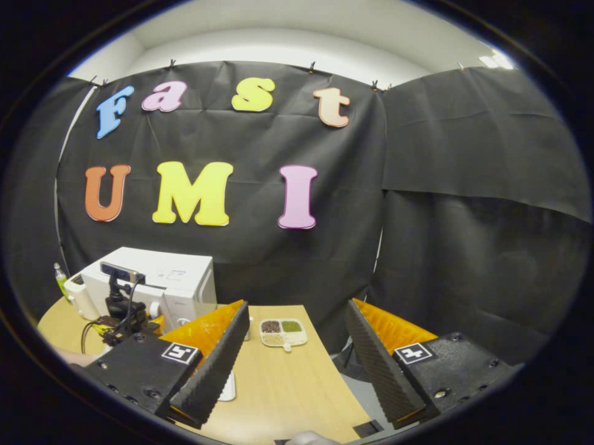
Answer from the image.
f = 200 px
Q1. Is distance camera to the surface at column 260, row 78 smaller than 140 cm?
[A] No [B] Yes
A1. [B] Yes

Q2. Is distance camera to the surface at column 332, row 105 smaller than 50 cm?
[A] No [B] Yes
A2. [A] No

Q3. Is distance camera to the microwave at column 166, row 278 smaller than 26 cm?
[A] No [B] Yes
A3. [A] No

Q4. Is distance camera to the surface at column 184, row 121 smaller than 140 cm?
[A] No [B] Yes
A4. [B] Yes

Q5. Is distance camera to the surface at column 178, row 195 smaller than 49 cm?
[A] No [B] Yes
A5. [A] No

